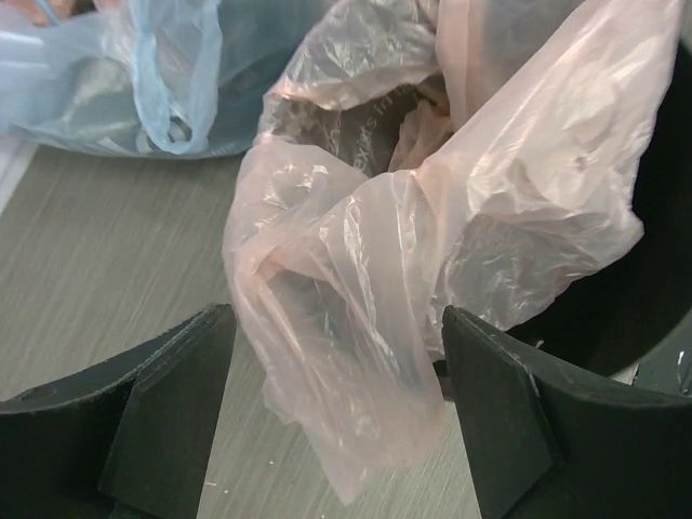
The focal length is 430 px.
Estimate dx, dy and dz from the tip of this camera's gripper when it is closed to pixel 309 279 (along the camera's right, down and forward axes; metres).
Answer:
(-0.011, -0.012, 0.012)

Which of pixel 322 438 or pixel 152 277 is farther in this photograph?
pixel 152 277

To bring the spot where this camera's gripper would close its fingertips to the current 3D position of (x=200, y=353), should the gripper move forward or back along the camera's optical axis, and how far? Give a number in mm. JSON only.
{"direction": "back", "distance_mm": 36}

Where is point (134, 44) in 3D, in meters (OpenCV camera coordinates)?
(-0.158, -0.162, 0.313)

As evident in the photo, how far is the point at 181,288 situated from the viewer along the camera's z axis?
462 mm

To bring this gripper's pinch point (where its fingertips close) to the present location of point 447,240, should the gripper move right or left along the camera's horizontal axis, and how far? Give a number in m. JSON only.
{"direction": "right", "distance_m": 0.039}

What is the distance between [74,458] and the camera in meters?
0.06

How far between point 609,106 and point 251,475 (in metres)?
0.43

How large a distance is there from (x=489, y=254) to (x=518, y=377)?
4.84 inches

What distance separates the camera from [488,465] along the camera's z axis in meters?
0.10

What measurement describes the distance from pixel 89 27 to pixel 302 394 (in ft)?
1.06

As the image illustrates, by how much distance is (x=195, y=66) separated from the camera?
30.5 centimetres

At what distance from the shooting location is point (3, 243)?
488 mm

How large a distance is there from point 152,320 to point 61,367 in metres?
0.12

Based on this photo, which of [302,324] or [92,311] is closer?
[302,324]

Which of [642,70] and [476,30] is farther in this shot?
[476,30]

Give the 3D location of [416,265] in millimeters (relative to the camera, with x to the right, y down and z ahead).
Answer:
(25, 1, 151)

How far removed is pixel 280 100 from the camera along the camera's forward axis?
20.8 centimetres

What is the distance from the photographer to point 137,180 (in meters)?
0.48

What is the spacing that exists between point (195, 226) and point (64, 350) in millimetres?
200

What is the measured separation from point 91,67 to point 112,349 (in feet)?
0.95

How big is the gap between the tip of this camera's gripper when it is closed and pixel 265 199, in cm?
6.5

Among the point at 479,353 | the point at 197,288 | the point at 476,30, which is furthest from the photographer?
the point at 197,288

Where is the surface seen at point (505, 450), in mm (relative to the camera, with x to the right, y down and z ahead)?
(35, 42, 93)

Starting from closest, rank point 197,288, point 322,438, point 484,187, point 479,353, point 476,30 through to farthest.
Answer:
point 479,353
point 484,187
point 322,438
point 476,30
point 197,288

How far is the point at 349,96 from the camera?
0.22 metres

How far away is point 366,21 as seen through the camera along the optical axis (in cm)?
20.7
